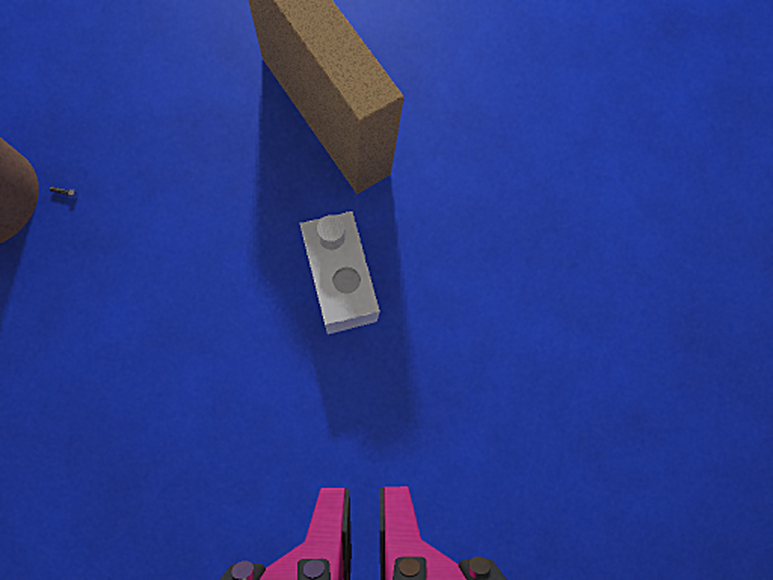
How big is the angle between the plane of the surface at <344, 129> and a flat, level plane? 90°
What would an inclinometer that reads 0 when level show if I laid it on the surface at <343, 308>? 0°
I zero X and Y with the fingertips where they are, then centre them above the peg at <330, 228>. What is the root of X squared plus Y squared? 148 mm
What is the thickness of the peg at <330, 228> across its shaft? 18 mm
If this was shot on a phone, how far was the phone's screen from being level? 14°
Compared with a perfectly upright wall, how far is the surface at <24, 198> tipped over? 1°
